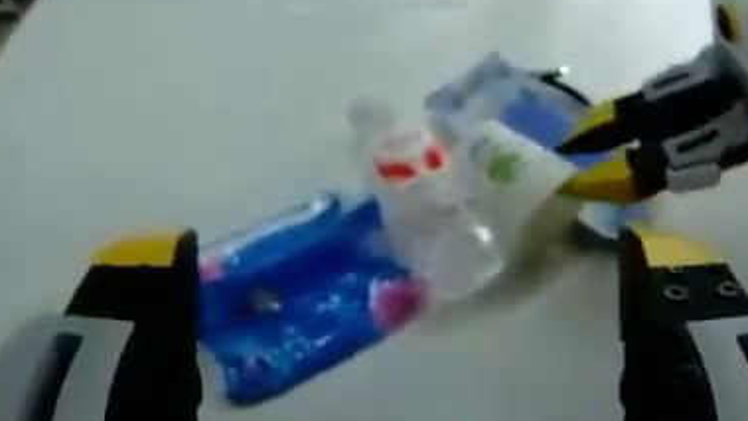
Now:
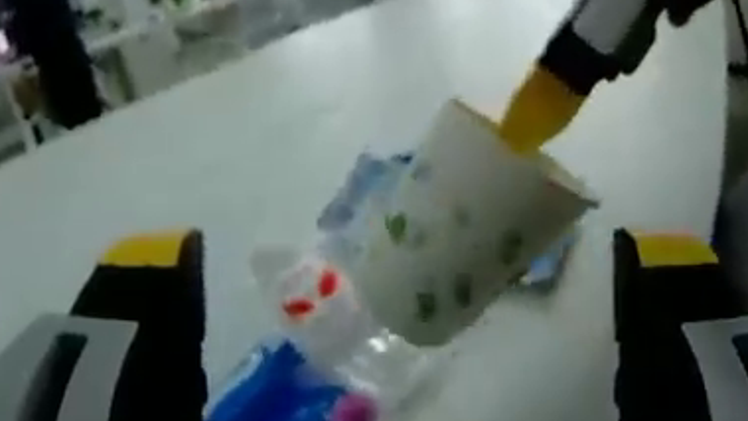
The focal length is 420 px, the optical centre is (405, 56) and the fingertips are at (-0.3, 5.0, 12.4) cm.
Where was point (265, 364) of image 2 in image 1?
[329, 218]
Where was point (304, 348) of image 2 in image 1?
[386, 212]
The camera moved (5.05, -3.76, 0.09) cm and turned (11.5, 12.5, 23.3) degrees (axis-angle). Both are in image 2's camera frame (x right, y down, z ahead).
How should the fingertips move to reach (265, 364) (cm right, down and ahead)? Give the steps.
In image 1: (329, 218)
Lens distortion: too large to triangulate
Depth: about 19.8 cm
Right of the camera: about -8.7 cm
Down from the camera: about 19.2 cm
From the fingertips = (right, down, depth) - fingertips = (-8.7, 19.2, 19.8) - (-0.3, 5.0, 12.4) = (-8.4, 14.2, 7.4) cm
Would the fingertips close on that exact spot? no
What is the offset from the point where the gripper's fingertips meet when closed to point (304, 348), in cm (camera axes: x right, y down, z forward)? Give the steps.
In image 1: (386, 212)
Lens distortion: too large to triangulate
Depth: about 20.8 cm
Right of the camera: about -6.2 cm
Down from the camera: about 18.1 cm
From the fingertips = (right, down, depth) - fingertips = (-6.2, 18.1, 20.8) - (-0.3, 5.0, 12.4) = (-5.9, 13.1, 8.4) cm
Would the fingertips close on that exact spot? no
